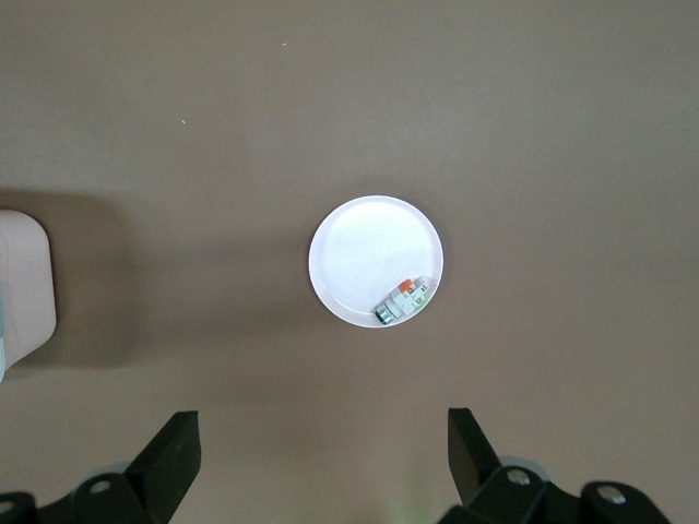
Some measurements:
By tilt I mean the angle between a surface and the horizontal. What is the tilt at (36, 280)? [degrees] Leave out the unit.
82
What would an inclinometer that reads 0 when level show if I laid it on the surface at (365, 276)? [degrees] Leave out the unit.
1
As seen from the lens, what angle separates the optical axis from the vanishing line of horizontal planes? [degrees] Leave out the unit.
79
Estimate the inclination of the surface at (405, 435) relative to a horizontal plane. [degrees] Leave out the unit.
0
